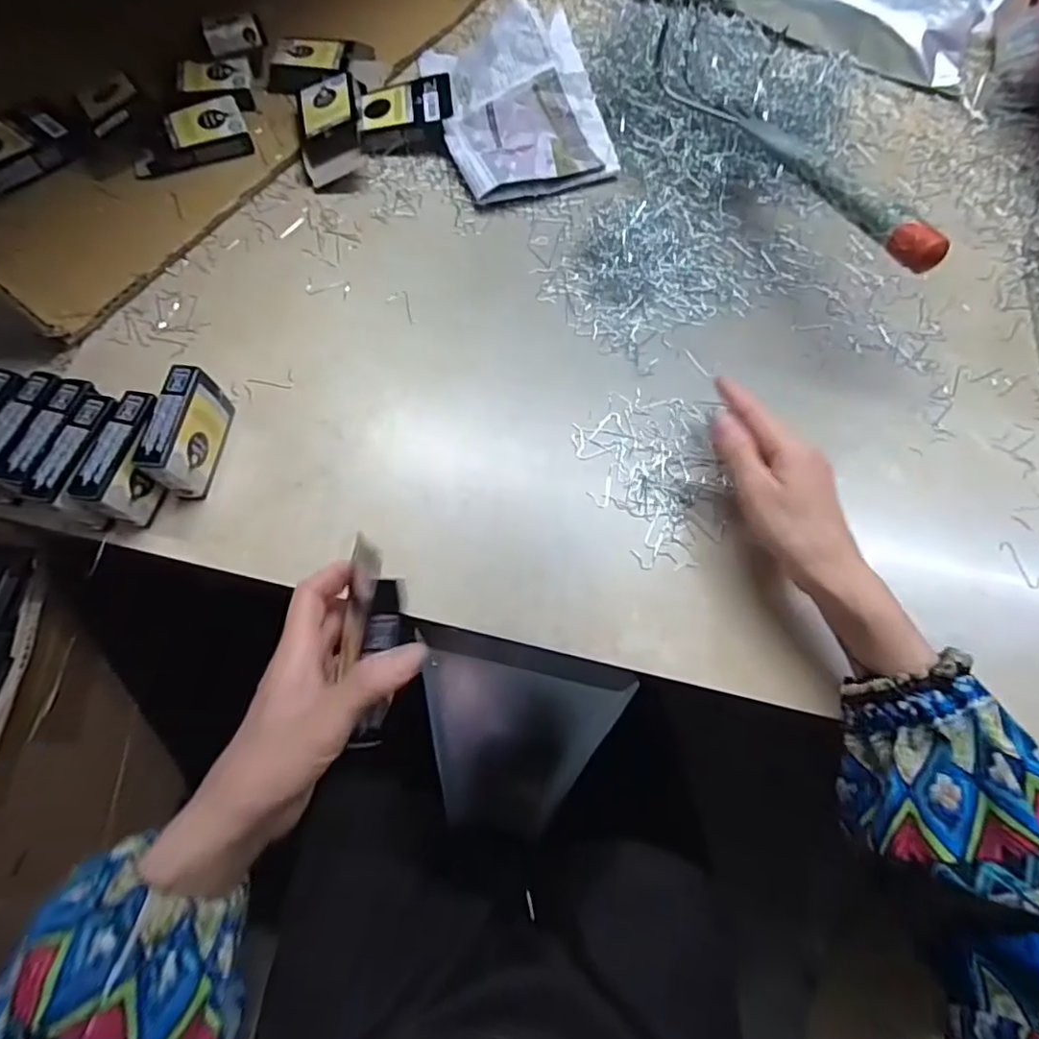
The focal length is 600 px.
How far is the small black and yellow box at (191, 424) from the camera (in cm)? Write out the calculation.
Edge pixels: (207, 375), (164, 489)
Real span: about 8.1 cm
Apparent span = sqrt((207 - 164)^2 + (489 - 375)^2) = 122 px
Distance = focal length * real span / apparent span = 600 * 8.1 / 122 = 39.8 cm
